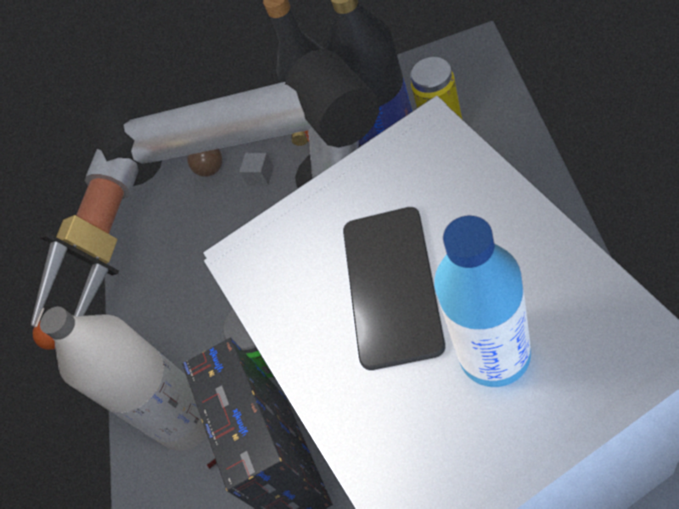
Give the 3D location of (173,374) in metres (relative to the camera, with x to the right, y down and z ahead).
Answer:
(-0.201, 0.146, 0.902)

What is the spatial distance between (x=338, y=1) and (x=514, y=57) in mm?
1574

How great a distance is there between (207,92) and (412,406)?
7.246 ft

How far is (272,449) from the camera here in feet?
2.46

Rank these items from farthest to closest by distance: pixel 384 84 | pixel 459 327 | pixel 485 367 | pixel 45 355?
1. pixel 45 355
2. pixel 384 84
3. pixel 485 367
4. pixel 459 327

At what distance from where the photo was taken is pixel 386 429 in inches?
23.14

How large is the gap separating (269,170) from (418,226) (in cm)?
56.0

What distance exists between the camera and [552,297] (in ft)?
1.99

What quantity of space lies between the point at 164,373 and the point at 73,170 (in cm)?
192.2

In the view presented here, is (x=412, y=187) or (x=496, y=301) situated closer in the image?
(x=496, y=301)

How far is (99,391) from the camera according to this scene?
2.645 ft

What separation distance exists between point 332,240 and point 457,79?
0.60 meters

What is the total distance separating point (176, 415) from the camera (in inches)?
36.05

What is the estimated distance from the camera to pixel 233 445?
761 mm

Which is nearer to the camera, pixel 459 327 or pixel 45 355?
pixel 459 327

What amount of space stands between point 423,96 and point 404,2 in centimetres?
170.0

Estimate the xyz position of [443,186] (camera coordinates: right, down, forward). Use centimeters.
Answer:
(9.7, -6.4, 69.3)

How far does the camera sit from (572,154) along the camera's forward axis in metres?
2.09

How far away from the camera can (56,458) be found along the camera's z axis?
6.660 feet

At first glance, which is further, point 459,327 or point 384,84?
point 384,84

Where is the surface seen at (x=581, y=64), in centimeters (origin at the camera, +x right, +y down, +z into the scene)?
(73.2, -57.5, 224.6)

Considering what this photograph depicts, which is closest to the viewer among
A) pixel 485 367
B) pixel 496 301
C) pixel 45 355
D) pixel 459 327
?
pixel 496 301

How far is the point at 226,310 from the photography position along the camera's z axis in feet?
3.56
